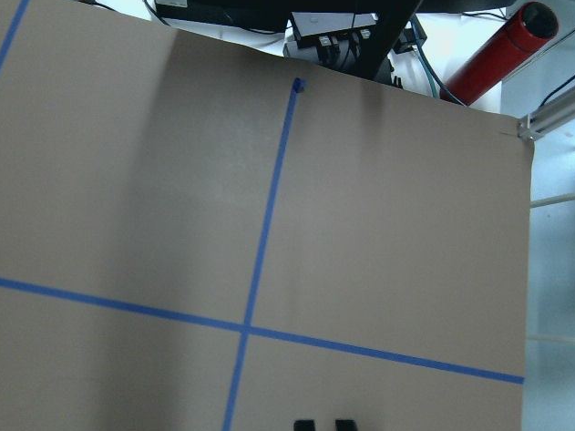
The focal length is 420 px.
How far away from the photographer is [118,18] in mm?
610

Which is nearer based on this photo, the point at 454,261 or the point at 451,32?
the point at 454,261

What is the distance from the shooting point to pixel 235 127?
1.976 ft

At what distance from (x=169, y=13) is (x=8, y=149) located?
35.7 centimetres

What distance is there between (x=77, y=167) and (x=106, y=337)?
223mm

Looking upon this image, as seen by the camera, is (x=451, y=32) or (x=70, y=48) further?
(x=451, y=32)

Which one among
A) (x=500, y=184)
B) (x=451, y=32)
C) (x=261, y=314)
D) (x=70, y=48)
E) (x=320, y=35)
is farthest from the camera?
(x=451, y=32)

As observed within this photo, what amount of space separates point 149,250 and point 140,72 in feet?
0.835

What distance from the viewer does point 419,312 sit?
0.586 m

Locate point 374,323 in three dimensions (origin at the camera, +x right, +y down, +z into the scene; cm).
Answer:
(11.8, 14.7, 57.2)

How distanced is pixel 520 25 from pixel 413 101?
173mm

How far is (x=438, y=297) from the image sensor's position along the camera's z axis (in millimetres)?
595

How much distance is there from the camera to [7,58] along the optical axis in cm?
57.1

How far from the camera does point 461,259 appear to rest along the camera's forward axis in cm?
61.3

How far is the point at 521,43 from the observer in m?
0.597

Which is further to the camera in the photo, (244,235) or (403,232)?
(403,232)

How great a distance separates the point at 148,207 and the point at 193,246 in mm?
80

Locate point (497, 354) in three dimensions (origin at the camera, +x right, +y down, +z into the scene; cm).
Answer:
(29.5, 19.5, 59.1)

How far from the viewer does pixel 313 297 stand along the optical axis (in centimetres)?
56.6

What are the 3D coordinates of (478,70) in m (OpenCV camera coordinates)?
(0.311, -0.235, 0.681)

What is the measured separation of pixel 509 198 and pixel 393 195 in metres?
0.190

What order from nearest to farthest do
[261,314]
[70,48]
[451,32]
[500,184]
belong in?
[261,314] < [70,48] < [500,184] < [451,32]

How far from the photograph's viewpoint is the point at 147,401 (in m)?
0.507
